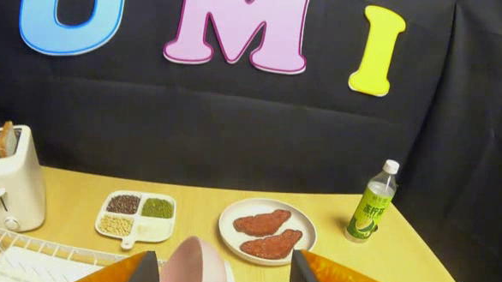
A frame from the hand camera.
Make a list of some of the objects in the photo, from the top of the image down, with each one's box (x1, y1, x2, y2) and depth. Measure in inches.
1. yellow letter I: [349, 5, 406, 97]; 25.0 in
2. green plastic bottle: [345, 160, 399, 243]; 18.9 in
3. white divided tray: [95, 190, 177, 250]; 19.2 in
4. white plate: [218, 198, 316, 266]; 19.8 in
5. steak: [234, 209, 291, 237]; 21.4 in
6. steak: [240, 229, 302, 260]; 18.9 in

